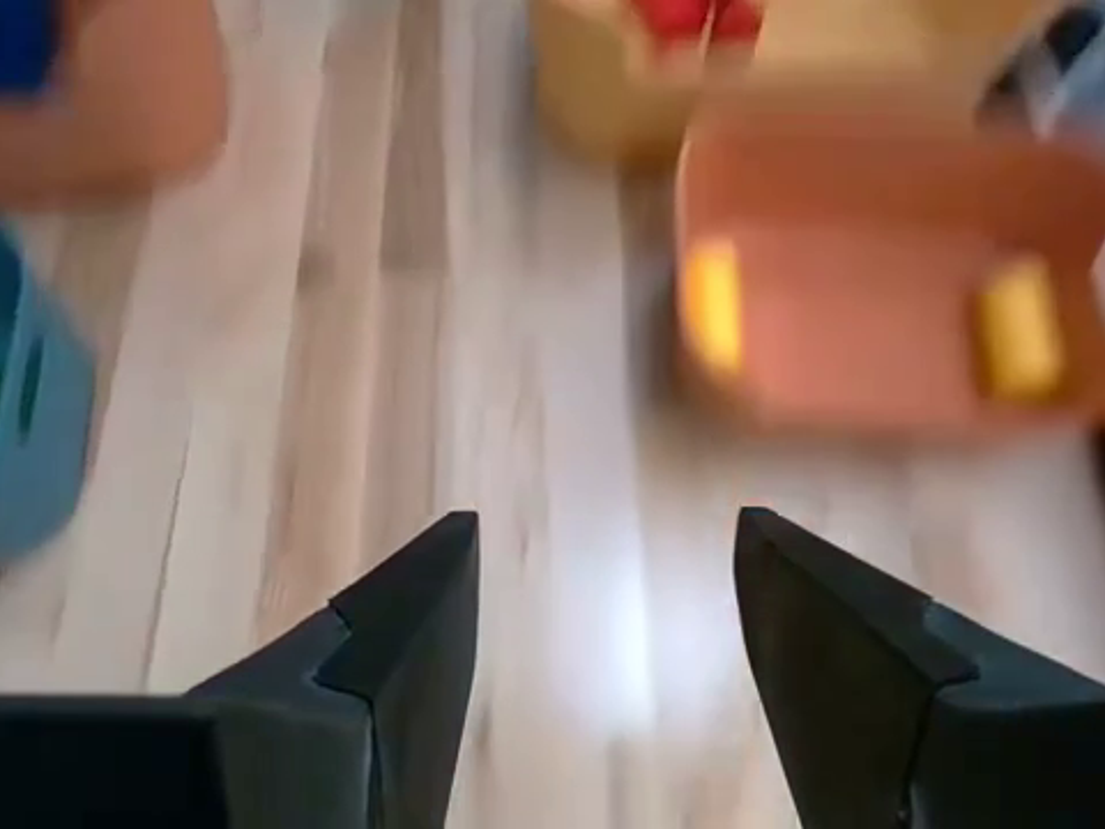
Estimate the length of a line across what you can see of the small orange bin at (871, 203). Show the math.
Real size ≈ 15.2 cm
Edges: (932, 109), (932, 436)
Apparent size = 436 − 109 = 327 px
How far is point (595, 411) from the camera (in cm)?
37.0
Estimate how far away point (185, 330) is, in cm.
38.7
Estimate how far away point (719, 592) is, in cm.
33.5
